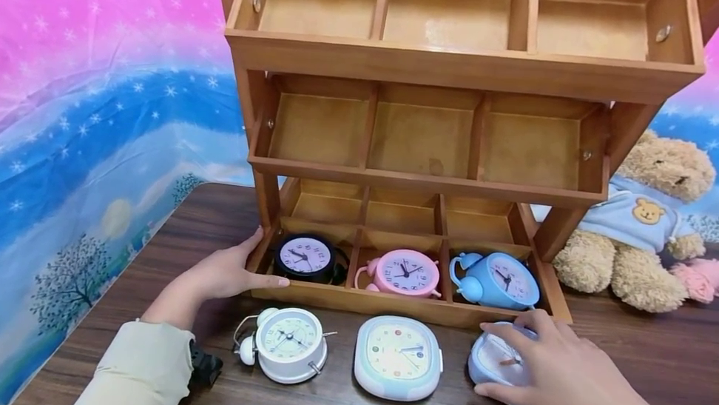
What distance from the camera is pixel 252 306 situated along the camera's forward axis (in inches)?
19.30

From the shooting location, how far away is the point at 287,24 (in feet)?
1.242

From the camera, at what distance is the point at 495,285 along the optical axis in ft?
1.580

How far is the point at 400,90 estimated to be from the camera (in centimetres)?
47.5

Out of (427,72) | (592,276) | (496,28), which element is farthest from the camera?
(592,276)

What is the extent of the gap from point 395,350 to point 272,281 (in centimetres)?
17.2

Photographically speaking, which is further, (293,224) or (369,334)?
(293,224)

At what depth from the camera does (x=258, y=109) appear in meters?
0.421

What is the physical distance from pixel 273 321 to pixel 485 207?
0.434 meters

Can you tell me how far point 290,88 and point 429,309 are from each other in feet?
1.185

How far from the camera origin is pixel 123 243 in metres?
0.613

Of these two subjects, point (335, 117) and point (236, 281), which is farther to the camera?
point (335, 117)

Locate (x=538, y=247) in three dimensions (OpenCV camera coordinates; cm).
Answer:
(26.3, 7.5, 55.8)

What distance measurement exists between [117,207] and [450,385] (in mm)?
572

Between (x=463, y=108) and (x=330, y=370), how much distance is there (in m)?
0.393

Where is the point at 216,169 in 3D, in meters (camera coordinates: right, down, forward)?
(-0.278, -0.070, 0.710)

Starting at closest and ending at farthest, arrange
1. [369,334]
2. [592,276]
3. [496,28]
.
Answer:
1. [496,28]
2. [369,334]
3. [592,276]

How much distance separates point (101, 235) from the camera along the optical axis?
553 mm

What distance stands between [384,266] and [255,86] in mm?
310

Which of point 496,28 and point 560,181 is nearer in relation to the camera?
point 496,28

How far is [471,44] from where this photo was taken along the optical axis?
377mm

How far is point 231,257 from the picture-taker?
43.4 centimetres

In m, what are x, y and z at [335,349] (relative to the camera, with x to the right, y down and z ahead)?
(-0.030, 0.203, 0.452)
